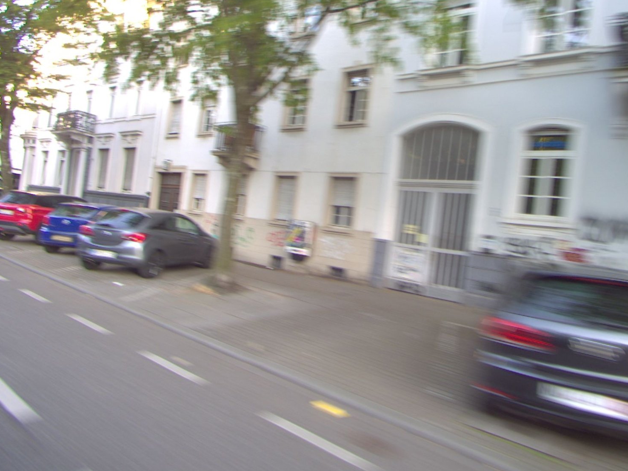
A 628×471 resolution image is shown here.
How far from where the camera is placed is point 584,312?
10.2ft

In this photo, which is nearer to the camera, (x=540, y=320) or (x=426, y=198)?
(x=540, y=320)

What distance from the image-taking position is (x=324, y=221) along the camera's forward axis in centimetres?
1300

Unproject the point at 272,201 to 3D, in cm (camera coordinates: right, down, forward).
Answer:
(-142, -111, 1465)

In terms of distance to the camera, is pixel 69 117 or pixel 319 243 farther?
pixel 69 117

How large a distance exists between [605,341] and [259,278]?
29.9 feet

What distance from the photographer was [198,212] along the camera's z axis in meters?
17.5

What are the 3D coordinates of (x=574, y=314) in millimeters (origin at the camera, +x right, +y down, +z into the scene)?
(2069, 606, 3155)

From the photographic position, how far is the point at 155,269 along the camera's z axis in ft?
32.1

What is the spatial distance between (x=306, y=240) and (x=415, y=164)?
4.00 metres

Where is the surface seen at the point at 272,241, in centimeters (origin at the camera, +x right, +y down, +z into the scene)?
(-139, 22, 1451)

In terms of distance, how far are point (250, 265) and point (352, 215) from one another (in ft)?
12.7

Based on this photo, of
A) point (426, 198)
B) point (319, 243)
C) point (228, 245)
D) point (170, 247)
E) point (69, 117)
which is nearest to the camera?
point (228, 245)

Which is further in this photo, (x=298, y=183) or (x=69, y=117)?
(x=69, y=117)

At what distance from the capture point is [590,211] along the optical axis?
828cm

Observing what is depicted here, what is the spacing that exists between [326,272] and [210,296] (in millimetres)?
5282

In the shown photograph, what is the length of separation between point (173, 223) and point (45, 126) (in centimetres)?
2484

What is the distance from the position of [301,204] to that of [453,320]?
277 inches

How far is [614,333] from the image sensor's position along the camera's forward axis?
2.98 meters

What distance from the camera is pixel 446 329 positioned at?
7.26 metres

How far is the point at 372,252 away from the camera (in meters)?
11.7

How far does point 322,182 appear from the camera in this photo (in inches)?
522

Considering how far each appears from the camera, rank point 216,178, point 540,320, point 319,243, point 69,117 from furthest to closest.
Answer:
point 69,117 → point 216,178 → point 319,243 → point 540,320
